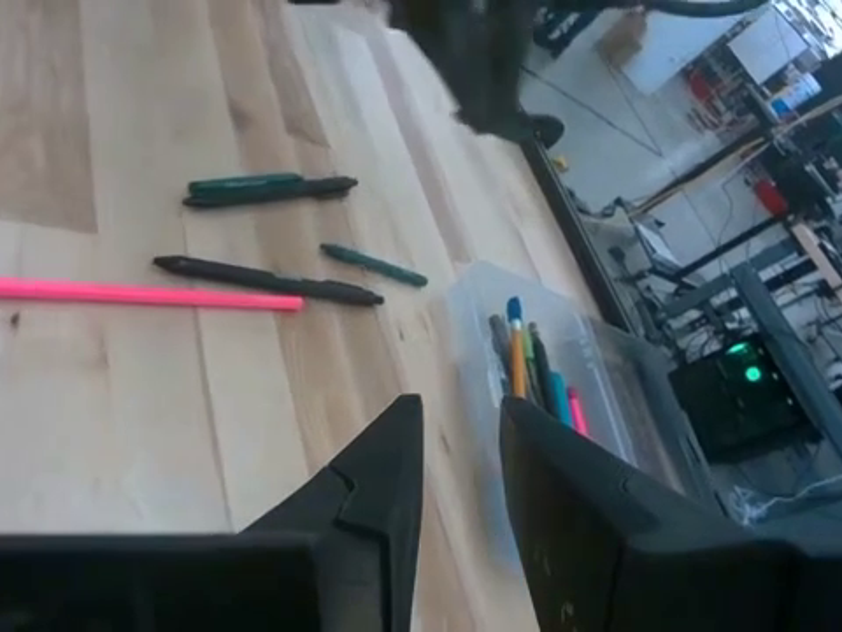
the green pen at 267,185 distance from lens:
35.5cm.
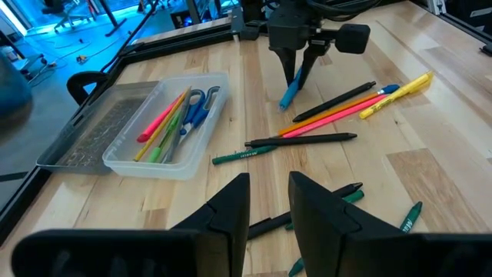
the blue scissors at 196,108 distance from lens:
41.4cm.
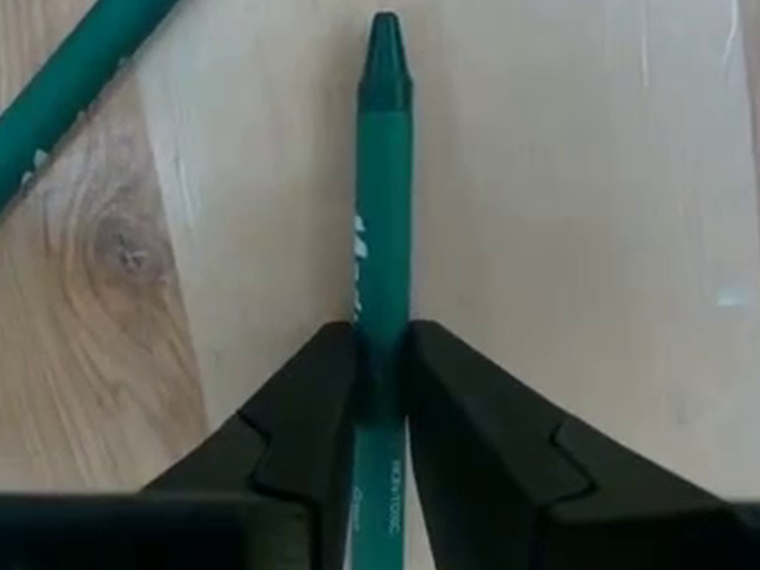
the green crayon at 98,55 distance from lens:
9.4cm.
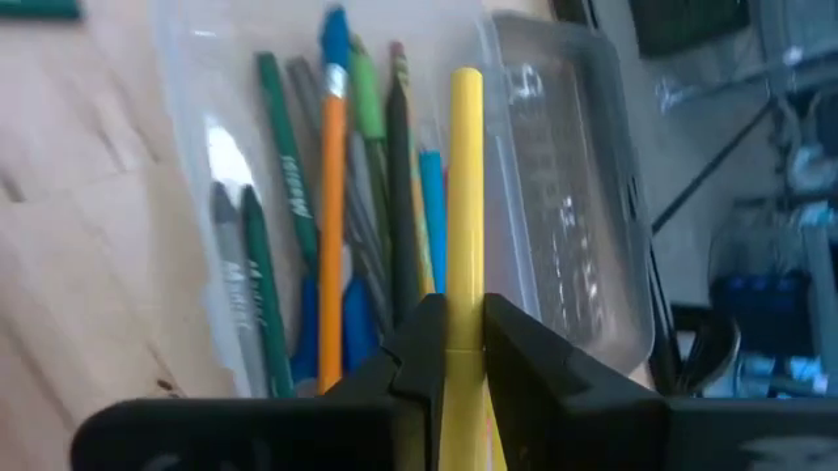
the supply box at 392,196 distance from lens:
17.6cm.
